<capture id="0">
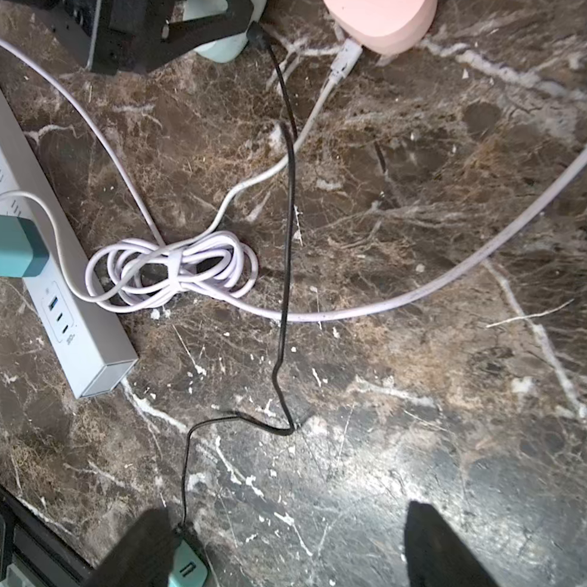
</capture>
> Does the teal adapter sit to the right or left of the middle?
Left
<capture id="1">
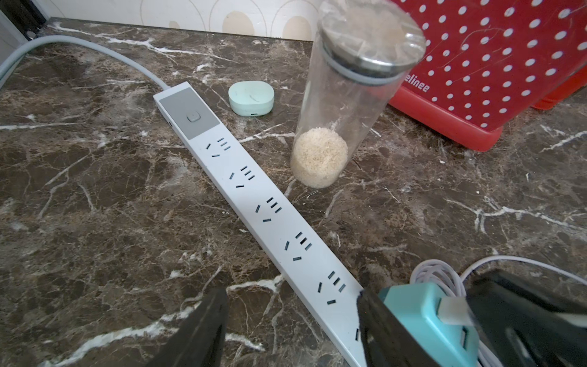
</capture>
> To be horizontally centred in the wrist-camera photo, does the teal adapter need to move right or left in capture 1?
Left
